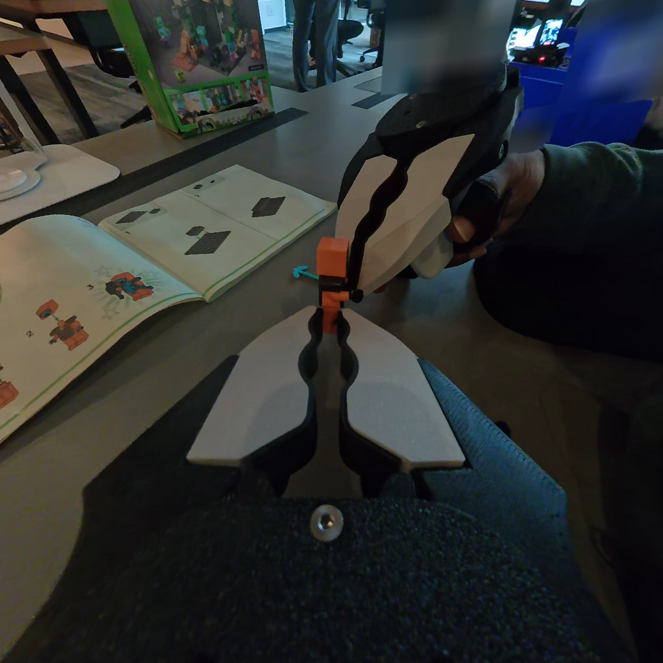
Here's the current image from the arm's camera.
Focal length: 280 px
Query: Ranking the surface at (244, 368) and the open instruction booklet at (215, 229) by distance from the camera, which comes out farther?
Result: open instruction booklet at (215, 229)
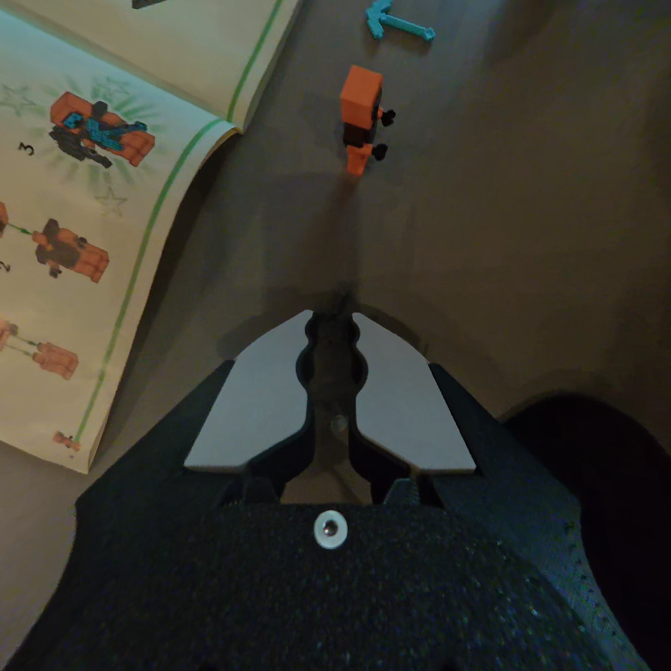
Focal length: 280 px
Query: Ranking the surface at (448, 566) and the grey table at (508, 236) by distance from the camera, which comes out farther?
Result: grey table at (508, 236)
